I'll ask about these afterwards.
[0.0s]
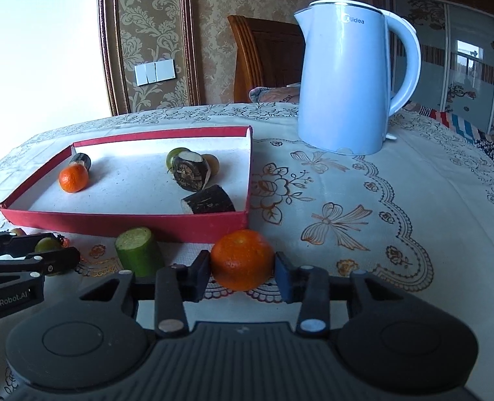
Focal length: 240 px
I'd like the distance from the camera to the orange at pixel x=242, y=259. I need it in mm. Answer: The depth of the orange at pixel x=242, y=259 is 129 mm.
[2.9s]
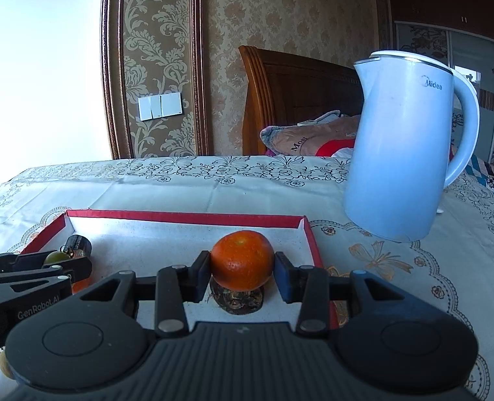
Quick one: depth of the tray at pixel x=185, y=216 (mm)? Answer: In this image, the depth of the tray at pixel x=185, y=216 is roughly 268 mm.
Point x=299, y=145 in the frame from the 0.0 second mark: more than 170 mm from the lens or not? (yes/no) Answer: Yes.
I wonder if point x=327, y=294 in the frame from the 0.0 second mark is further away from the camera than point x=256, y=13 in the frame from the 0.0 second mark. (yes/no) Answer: No.
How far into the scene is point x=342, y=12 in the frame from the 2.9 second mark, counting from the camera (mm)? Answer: The distance between the lens and point x=342, y=12 in the frame from the 2.9 second mark is 1407 mm.
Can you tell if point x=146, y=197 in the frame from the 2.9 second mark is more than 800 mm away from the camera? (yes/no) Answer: No.
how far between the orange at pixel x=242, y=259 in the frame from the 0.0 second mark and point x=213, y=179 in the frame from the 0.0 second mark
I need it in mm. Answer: A straight line from the orange at pixel x=242, y=259 in the frame from the 0.0 second mark to point x=213, y=179 in the frame from the 0.0 second mark would be 162 mm long.
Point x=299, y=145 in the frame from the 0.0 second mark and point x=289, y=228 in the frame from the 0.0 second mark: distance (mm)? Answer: Measured point to point, point x=299, y=145 in the frame from the 0.0 second mark and point x=289, y=228 in the frame from the 0.0 second mark are 186 mm apart.
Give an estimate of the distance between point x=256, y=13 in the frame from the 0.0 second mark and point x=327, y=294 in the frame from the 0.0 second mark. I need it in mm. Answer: Straight-line distance, point x=256, y=13 in the frame from the 0.0 second mark to point x=327, y=294 in the frame from the 0.0 second mark: 1475 mm.
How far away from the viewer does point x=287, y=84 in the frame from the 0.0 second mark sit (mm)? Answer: The z-distance from the camera to point x=287, y=84 in the frame from the 0.0 second mark is 1271 mm.
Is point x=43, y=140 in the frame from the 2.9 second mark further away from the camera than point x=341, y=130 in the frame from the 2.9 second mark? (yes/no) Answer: No.
